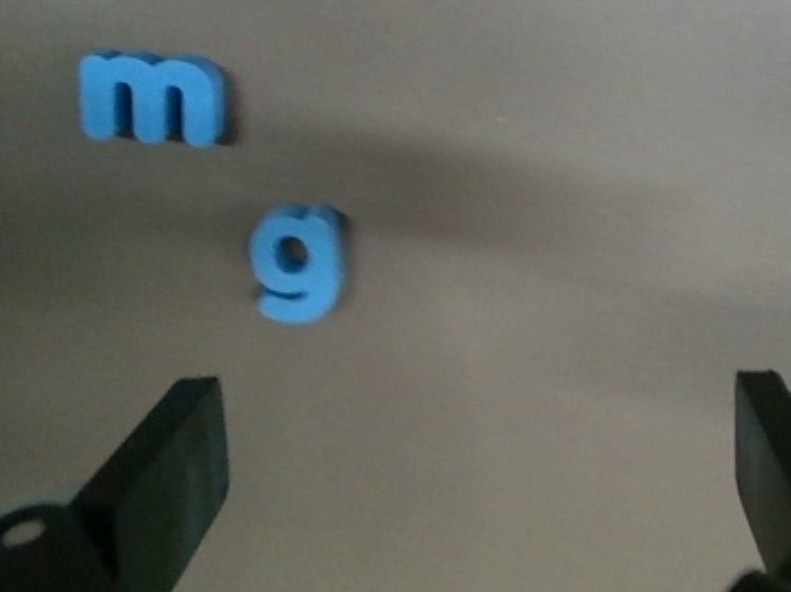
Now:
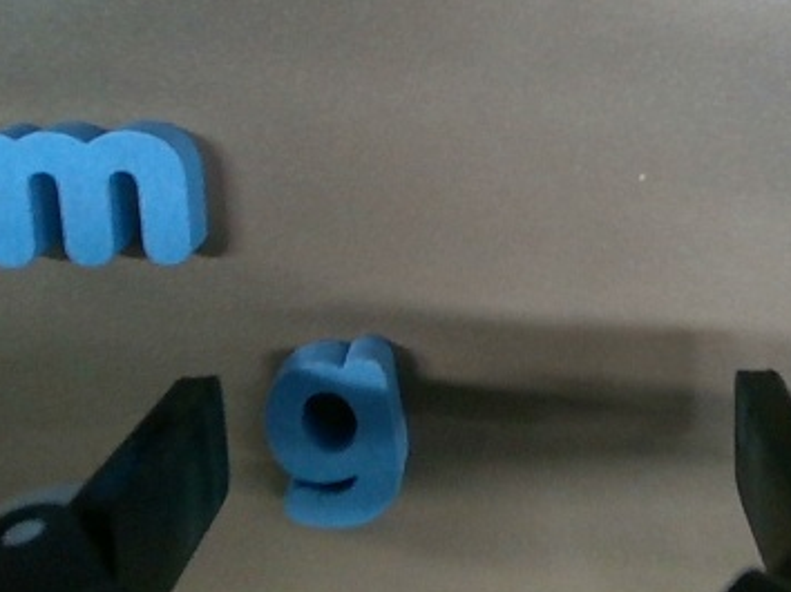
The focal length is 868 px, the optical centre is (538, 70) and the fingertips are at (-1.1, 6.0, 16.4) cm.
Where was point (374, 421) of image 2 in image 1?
[321, 258]
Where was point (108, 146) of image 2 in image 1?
[165, 69]
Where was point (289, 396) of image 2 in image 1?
[266, 237]
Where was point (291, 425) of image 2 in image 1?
[266, 255]
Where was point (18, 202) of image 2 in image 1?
[106, 99]
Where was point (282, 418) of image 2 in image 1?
[260, 250]
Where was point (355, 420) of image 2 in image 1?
[308, 255]
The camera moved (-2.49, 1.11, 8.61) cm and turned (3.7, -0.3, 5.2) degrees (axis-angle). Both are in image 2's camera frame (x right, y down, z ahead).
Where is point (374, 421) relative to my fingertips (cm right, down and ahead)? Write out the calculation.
Match in image 1: (321, 258)
Lens distortion: small
Corrected for the turn = (321, 258) rotated by (-3.7, 0.3, -5.2) degrees = (343, 336)
Disparity in y = 336 - 421 = -85 px
Pixels from centre = 336 - 70 = 266 px
Depth = (focal length * move down - pixels from centre * move ahead) / disparity = (868 * 1.11 - 266 * 8.61) / (-85) = (963.48 - 2290.26) / (-85) = -1326.78 / (-85) = 15.6 cm
Right of the camera = (x - centre x) * depth / focal length = (374 - 538) * 15.6 / 868 = -2.9 cm
Down from the camera = (y - centre y) * depth / focal length = (421 - 70) * 15.6 / 868 = 6.3 cm
Offset = (right, down, depth) - fingertips = (-2.9, 6.3, 15.6) - (-1.1, 6.0, 16.4) = (-1.8, 0.3, -0.8) cm
Between the fingers? yes
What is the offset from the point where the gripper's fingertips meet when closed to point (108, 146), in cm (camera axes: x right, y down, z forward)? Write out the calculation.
Match in image 1: (165, 69)
Lens distortion: small
Corrected for the turn = (165, 69) rotated by (-3.7, 0.3, -5.2) degrees = (173, 159)
Disparity in x = 173 - 108 = 65 px
Pixels from centre = 173 - 538 = -365 px
Depth = (focal length * move right - pixels from centre * move ahead) / disparity = (868 * (-2.49) - (-365) * 8.61) / 65 = (-2161.32 - (-3142.65)) / 65 = 981.33 / 65 = 15.1 cm
Right of the camera = (x - centre x) * depth / focal length = (108 - 538) * 15.1 / 868 = -7.5 cm
Down from the camera = (y - centre y) * depth / focal length = (146 - 70) * 15.1 / 868 = 1.3 cm
Offset = (right, down, depth) - fingertips = (-7.5, 1.3, 15.1) - (-1.1, 6.0, 16.4) = (-6.4, -4.7, -1.3) cm
Between the fingers? no
